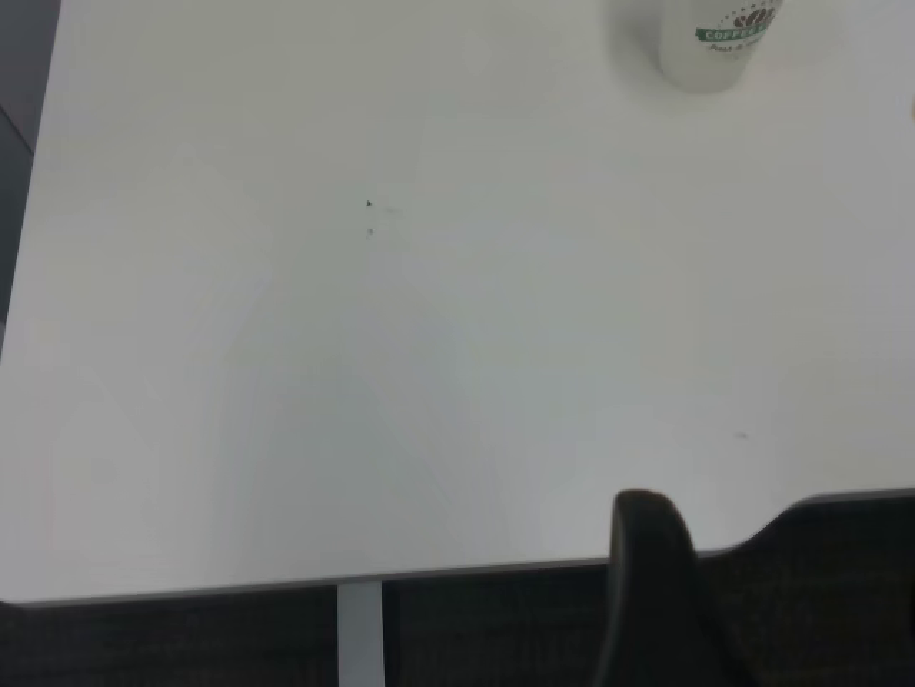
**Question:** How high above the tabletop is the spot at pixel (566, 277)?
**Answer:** Its height is 0.0 centimetres.

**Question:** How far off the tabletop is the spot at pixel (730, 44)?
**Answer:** It's 4.4 centimetres up.

